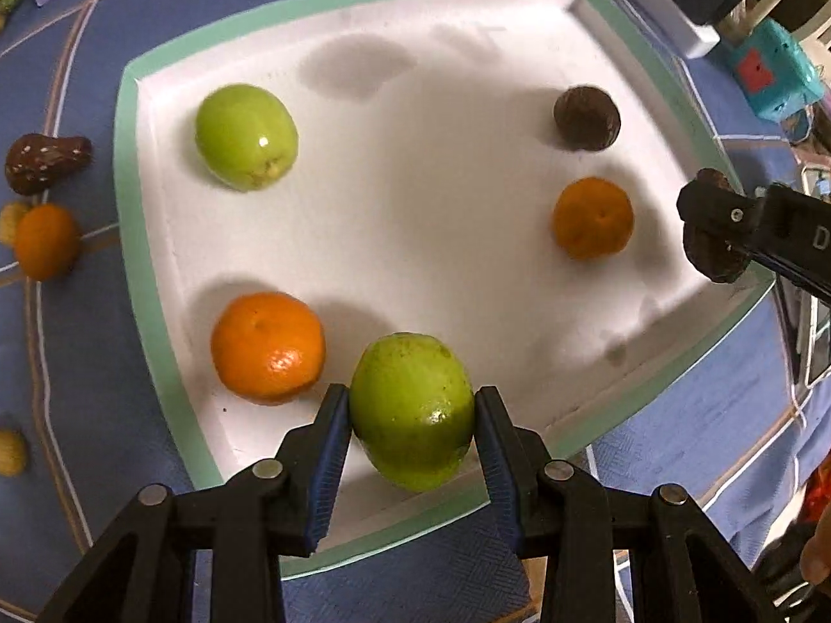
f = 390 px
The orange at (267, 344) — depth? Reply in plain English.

0.110m or so.

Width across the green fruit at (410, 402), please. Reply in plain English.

Looks like 0.035m.

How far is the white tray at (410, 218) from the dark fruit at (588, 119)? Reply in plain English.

0.094m or so.

